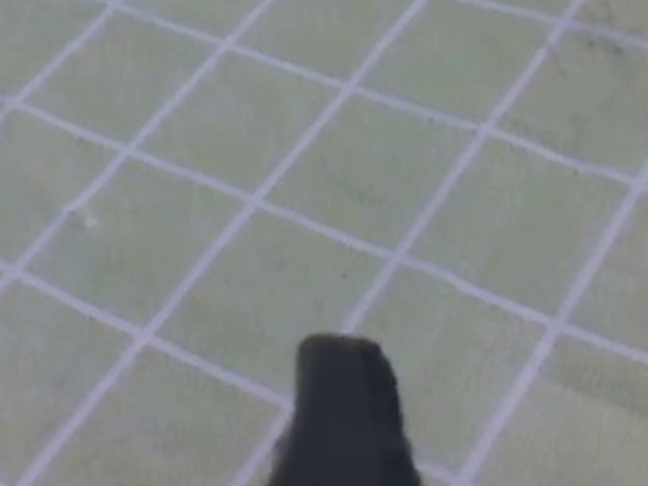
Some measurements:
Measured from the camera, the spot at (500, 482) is 0.275 metres away.
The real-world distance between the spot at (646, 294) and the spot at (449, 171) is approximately 0.056 metres.
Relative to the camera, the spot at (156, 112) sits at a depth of 0.351 metres.
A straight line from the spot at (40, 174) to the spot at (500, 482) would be 0.141 metres long.
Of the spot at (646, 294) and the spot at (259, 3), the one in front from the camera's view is the spot at (646, 294).
